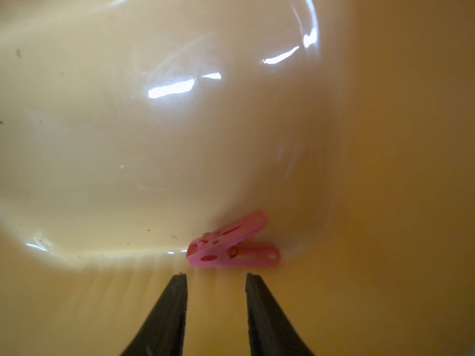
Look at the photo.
If the hand sits mid-frame, which side of it, left or right, has more room to spare because of the shallow yellow plastic storage box located at (129, 121)?
right
Compared with the spot now at the image centre, does the shallow yellow plastic storage box located at (129, 121) slip out of the picture earlier or later when the camera turns right?
earlier
